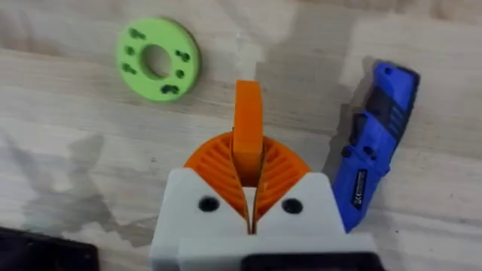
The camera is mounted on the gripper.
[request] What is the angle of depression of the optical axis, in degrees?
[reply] 67 degrees
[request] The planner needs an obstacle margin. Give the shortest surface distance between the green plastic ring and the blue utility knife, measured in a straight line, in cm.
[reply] 17.5 cm
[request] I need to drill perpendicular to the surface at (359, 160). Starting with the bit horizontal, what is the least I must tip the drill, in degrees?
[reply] 75 degrees
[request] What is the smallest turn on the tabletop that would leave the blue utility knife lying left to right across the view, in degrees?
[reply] 78 degrees
